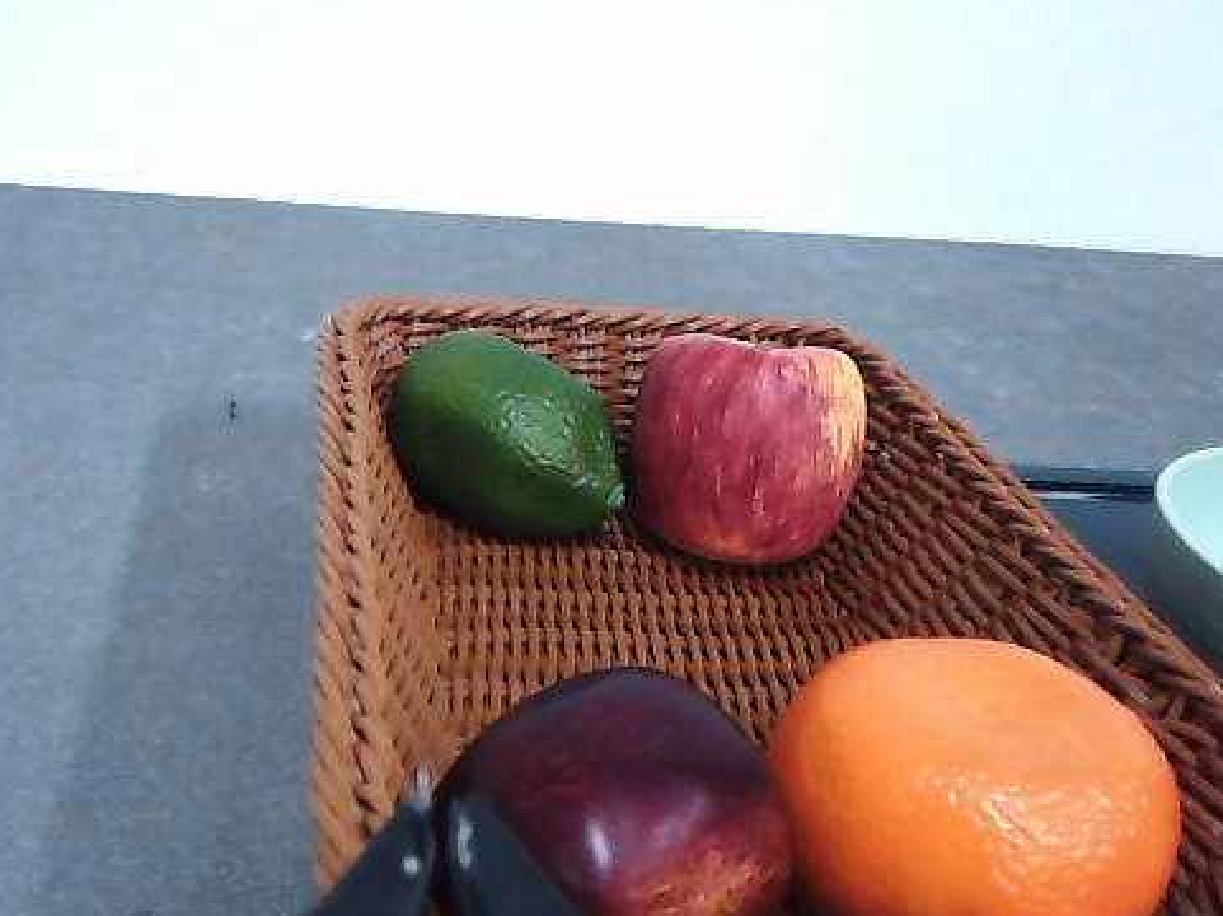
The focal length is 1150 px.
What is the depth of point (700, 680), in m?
0.33
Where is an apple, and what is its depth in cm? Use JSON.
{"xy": [751, 431], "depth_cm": 33.5}
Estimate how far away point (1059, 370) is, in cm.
58.3
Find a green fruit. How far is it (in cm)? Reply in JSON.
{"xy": [502, 436], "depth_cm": 35.0}
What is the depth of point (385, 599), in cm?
26.7
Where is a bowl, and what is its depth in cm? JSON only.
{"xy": [1191, 555], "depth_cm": 31.3}
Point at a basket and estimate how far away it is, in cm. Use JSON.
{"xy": [446, 622], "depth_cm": 33.6}
